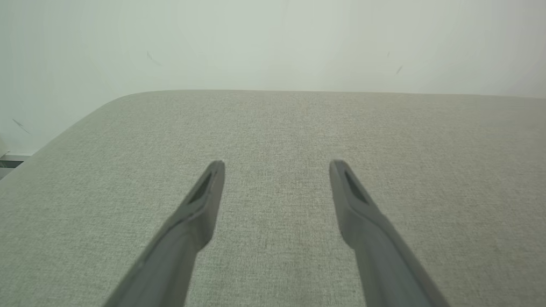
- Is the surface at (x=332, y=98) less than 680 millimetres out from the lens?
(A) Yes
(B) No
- (A)
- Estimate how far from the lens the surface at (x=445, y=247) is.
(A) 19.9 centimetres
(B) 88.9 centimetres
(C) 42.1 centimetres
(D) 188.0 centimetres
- (A)
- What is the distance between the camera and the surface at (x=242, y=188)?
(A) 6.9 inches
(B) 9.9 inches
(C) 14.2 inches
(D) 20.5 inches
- (B)
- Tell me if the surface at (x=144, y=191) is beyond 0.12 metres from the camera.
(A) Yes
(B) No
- (A)
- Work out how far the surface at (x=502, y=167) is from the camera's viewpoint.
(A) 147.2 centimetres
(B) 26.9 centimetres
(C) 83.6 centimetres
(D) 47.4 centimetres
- (B)
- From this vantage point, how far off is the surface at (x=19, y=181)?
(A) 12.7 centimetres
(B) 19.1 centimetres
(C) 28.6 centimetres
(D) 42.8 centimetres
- (C)
